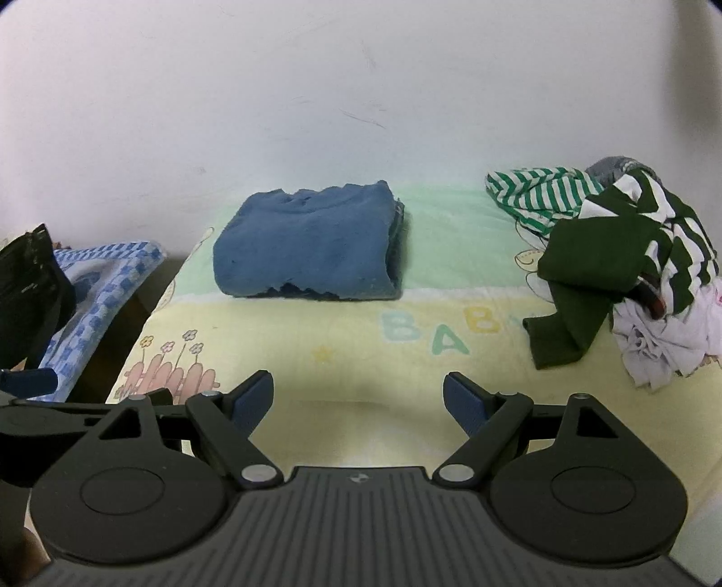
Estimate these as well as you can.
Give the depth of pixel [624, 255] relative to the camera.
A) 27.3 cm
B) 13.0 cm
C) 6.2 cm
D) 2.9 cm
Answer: A
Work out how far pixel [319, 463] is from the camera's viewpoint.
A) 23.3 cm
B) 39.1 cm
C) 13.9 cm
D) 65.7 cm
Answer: A
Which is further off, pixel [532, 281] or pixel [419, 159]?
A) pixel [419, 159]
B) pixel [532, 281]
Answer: A
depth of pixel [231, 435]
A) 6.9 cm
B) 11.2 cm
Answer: A
